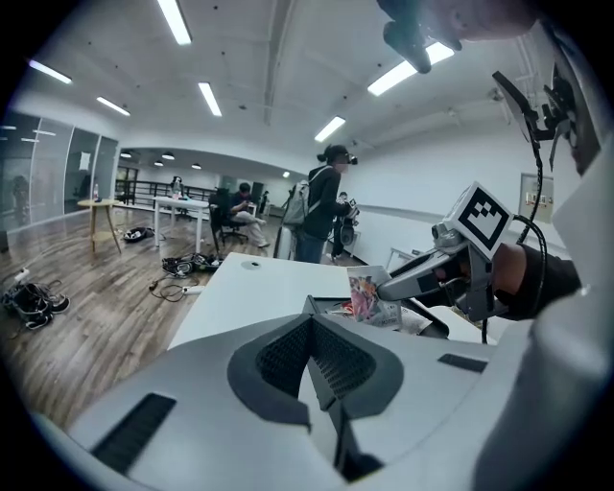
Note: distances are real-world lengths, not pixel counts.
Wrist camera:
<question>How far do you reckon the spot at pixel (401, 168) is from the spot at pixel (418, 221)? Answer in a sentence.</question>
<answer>The Euclidean distance from the spot at pixel (401, 168) to the spot at pixel (418, 221) measures 1.22 meters.</answer>
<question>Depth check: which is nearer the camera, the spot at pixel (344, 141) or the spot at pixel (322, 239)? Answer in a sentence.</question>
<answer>For the spot at pixel (344, 141) versus the spot at pixel (322, 239), closer to the camera is the spot at pixel (322, 239).</answer>
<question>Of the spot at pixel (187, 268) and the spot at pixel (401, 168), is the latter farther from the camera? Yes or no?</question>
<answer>Yes</answer>
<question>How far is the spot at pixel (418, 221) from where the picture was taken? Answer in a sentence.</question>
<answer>The estimated depth of the spot at pixel (418, 221) from the camera is 2.22 meters.</answer>
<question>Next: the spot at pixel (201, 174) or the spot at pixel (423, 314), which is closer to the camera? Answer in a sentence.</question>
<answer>Of the spot at pixel (423, 314) and the spot at pixel (201, 174), the one nearer the lens is the spot at pixel (423, 314).</answer>
